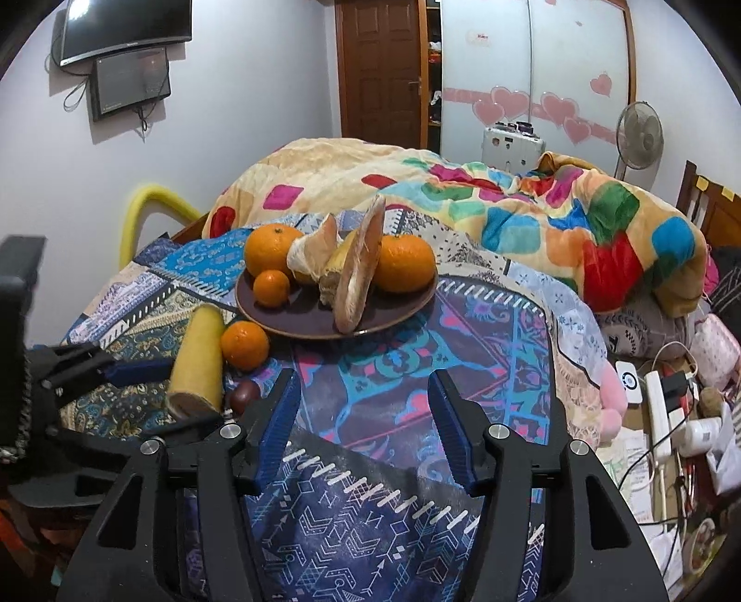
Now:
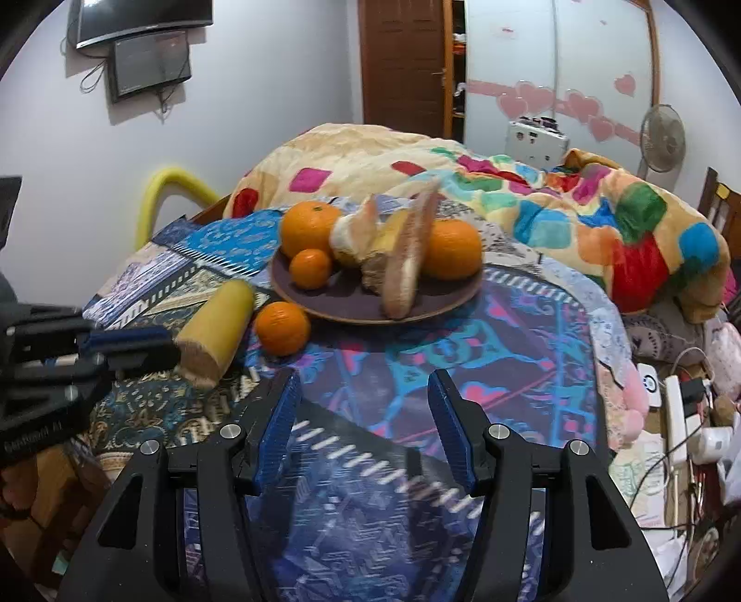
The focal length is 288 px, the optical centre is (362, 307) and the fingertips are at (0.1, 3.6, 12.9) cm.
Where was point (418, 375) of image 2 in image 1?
[367, 385]
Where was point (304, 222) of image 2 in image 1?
[265, 244]
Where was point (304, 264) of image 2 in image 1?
[265, 284]
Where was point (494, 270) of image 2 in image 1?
[450, 280]
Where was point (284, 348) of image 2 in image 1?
[247, 363]
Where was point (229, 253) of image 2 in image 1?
[202, 273]
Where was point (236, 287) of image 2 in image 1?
[207, 308]
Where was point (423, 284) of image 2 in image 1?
[375, 298]
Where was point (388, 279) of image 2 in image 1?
[338, 296]
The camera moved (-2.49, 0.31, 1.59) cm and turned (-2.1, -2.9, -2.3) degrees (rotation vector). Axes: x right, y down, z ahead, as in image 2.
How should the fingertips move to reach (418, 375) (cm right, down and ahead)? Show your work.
Match in image 1: (367, 385)
Lens distortion: too large to triangulate
Depth ≈ 18.0 cm
Right of the camera ≈ 3.7 cm
Down from the camera ≈ 4.5 cm
Offset = (right, down, depth) - fingertips = (3.7, 4.5, 18.0) - (0.1, 3.6, 12.9) = (3.6, 0.9, 5.1) cm
Is that point where the fingertips would close? no
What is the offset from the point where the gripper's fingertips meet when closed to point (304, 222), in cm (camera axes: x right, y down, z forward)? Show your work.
Match in image 1: (265, 244)
Lens distortion: too large to triangulate
Depth ≈ 23.8 cm
Right of the camera ≈ -5.0 cm
Down from the camera ≈ -7.4 cm
Offset = (right, down, depth) - fingertips = (-5.0, -7.4, 23.8) - (0.1, 3.6, 12.9) = (-5.1, -11.0, 10.9) cm
Is that point where the fingertips would close? no
